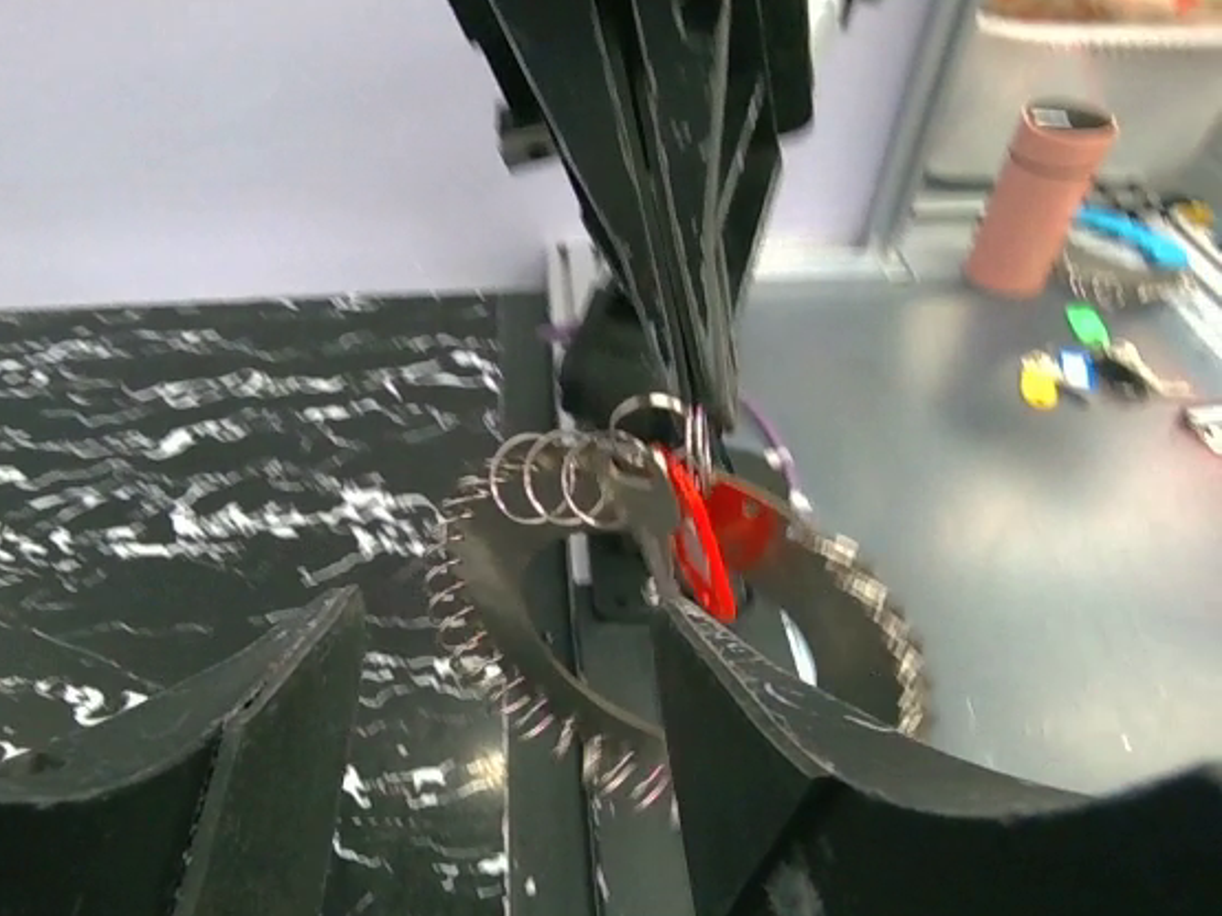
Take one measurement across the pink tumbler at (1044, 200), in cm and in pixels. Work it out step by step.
True span ~ 6.2 cm
Endpoints: (997, 182), (1075, 213)
Apparent span = sqrt((1075 - 997)**2 + (213 - 182)**2) = 84 px
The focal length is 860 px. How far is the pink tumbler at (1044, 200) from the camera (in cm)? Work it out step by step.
Distance = focal length * true span / apparent span = 860 * 6.2 / 84 = 63.5 cm
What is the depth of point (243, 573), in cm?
52.7
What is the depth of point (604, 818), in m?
0.42
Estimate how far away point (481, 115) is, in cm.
66.8
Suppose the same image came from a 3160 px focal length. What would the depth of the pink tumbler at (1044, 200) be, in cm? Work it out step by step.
Distance = focal length * true span / apparent span = 3160 * 6.2 / 84 = 233.2 cm
